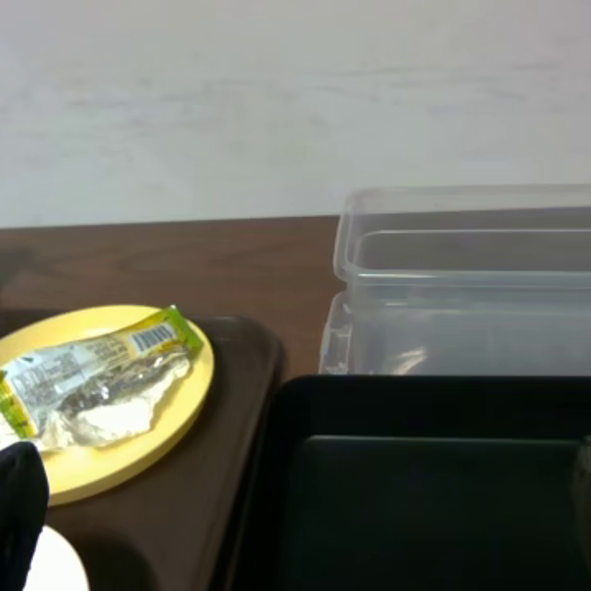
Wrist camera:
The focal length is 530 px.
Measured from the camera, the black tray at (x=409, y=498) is 27.9 cm away.
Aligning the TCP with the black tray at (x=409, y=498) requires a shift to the right.
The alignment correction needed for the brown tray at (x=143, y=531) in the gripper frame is 8.1 cm to the left and 15.6 cm down.
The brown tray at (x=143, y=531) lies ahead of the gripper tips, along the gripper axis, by 12.7 cm.
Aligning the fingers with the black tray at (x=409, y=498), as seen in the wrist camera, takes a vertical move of 14.3 cm down.
